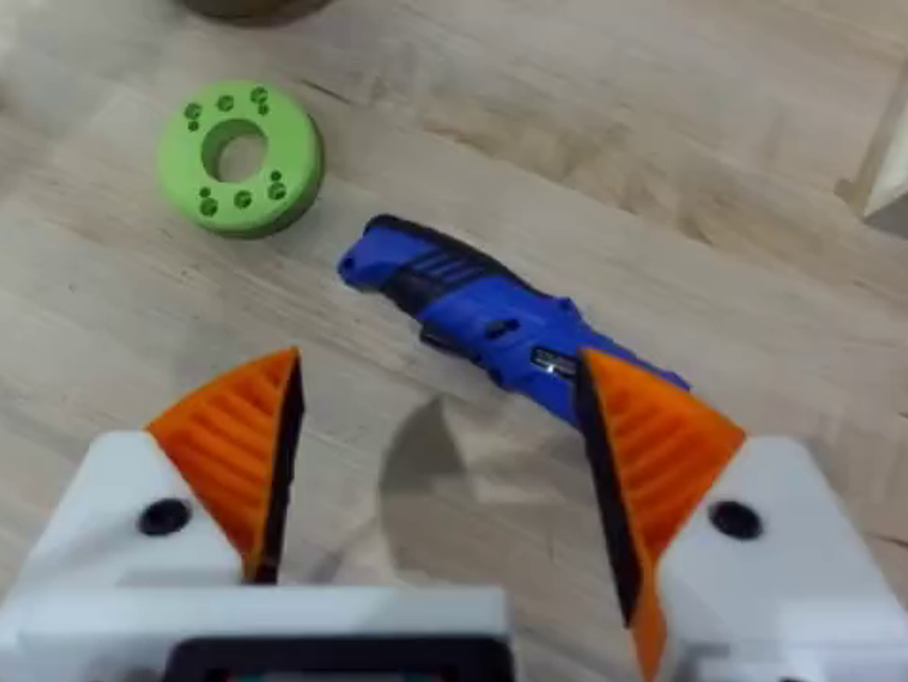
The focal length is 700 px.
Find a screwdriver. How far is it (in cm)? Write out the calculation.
Pixel: (472, 323)
Edges: (485, 371), (535, 288)
Apparent size = √((535 - 485)² + (371 - 288)²) = 97 px
Real size ≈ 4.8 cm
Distance from the camera = focal length × real size / apparent size = 700 × 4.8 / 97 = 34.6 cm
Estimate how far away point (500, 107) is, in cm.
39.4
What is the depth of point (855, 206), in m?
0.37
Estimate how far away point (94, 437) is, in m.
0.38
